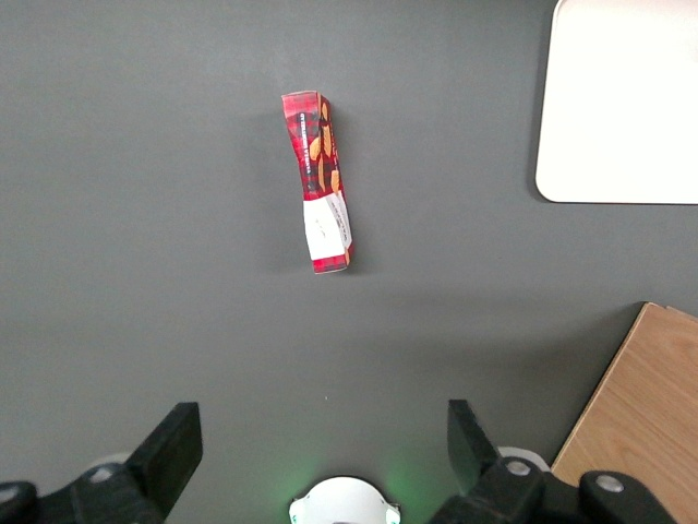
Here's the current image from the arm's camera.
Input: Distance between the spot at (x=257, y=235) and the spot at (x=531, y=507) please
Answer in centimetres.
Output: 55.9 cm.
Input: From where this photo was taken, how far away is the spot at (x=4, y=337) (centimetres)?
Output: 66.9 cm.
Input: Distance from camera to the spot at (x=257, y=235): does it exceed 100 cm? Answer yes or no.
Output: No.
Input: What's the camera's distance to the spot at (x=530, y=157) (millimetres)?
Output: 572 mm.
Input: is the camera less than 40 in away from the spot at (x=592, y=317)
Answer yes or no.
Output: Yes.
